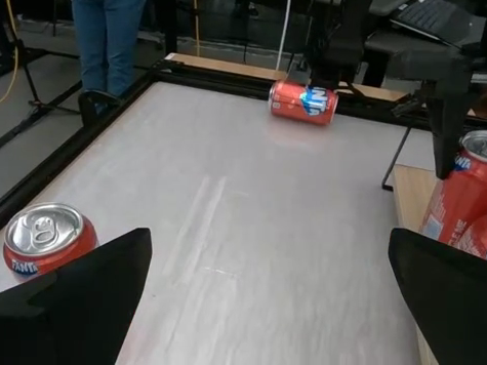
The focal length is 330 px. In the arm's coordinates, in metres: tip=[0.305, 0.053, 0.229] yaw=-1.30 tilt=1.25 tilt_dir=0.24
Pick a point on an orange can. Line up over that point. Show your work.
Orange can: at (49, 242)
Where the gripper would land: below the image
Error right in the image ~ -0.136 m
Error up in the image ~ 0.086 m
Image right, in the arm's axes = (cos(yaw), sin(yaw)) = (cos(-1.30), sin(-1.30)) = (0.267, -0.964)
Image up, in the arm's axes = (-sin(yaw), cos(yaw)) = (0.964, 0.267)
Move = error right * image right + error up * image up = -0.136 * (0.267, -0.964) + 0.086 * (0.964, 0.267) = (0.047, 0.154) m
New position = tip + move = (0.305, 0.053) + (0.047, 0.154) = (0.352, 0.207) m
Length of the move = sqrt(0.047**2 + 0.154**2) = 0.161 m
Lined up before the move (within 0.02 m)? 0.161 >= 0.02, so no
